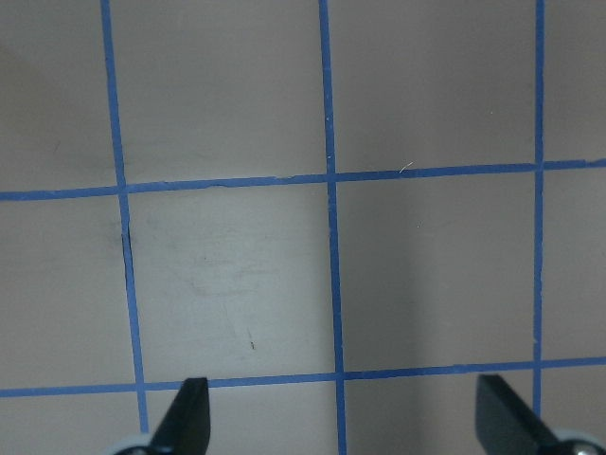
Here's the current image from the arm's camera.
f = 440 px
- At what distance from the camera does the spot at pixel (x=242, y=314) appear?
[1] 25.0 centimetres
[2] 52.1 centimetres
- 2
- Find the distance between the spot at pixel (x=234, y=191) and the camera.
[1] 30.0 centimetres
[2] 50.6 centimetres
- 2
- Would you say the spot at pixel (x=64, y=161) sits under 25 centimetres away from the camera?
[1] No
[2] Yes
- 1
- How far into the scene is the spot at pixel (x=388, y=346), counting from the camera?
[1] 98.2 centimetres
[2] 52.7 centimetres
- 2
- How far into the scene is the spot at pixel (x=193, y=289), counting from the camera?
[1] 32.9 centimetres
[2] 51.8 centimetres
[3] 128.2 centimetres
[4] 81.5 centimetres
- 2
